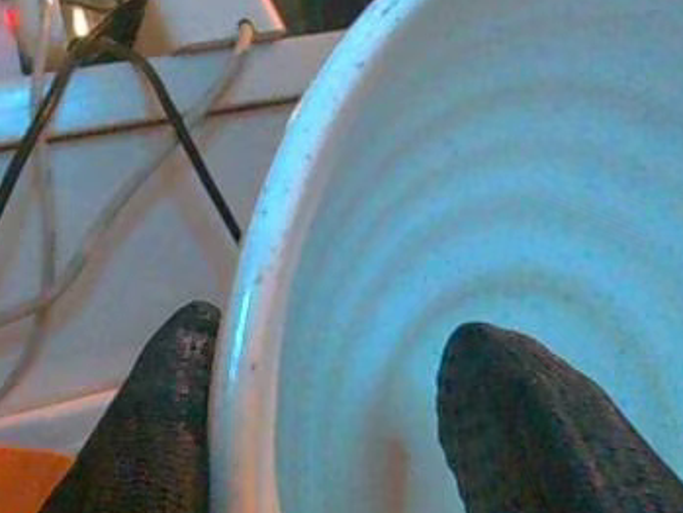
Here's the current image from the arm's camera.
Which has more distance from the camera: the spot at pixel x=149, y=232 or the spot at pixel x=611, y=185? The spot at pixel x=149, y=232.
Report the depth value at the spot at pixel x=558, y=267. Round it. 15 centimetres.
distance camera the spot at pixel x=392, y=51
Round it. 9 centimetres.
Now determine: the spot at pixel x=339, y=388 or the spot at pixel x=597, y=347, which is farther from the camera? The spot at pixel x=597, y=347.
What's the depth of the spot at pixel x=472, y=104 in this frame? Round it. 12 centimetres.
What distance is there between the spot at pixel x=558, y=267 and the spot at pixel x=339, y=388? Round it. 5 centimetres.
